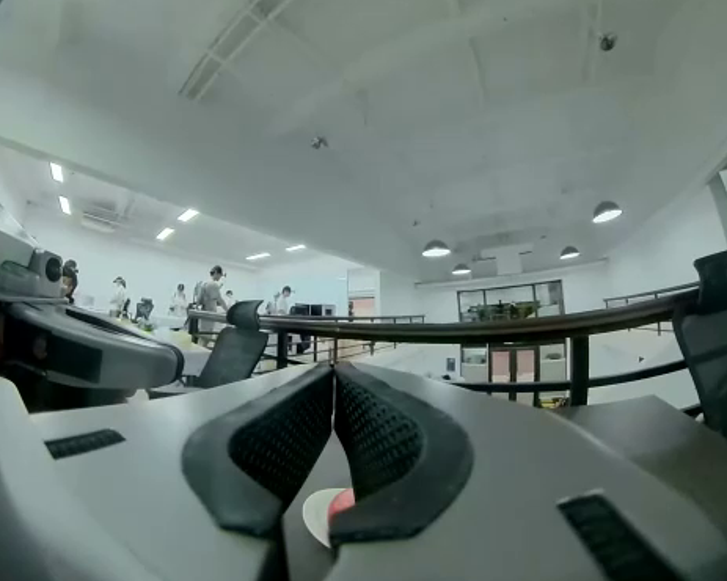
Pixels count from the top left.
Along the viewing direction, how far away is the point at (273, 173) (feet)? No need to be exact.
10 feet

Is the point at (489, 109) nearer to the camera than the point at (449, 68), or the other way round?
the point at (449, 68)

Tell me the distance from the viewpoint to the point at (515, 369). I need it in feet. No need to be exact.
23 feet

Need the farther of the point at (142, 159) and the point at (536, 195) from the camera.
the point at (536, 195)

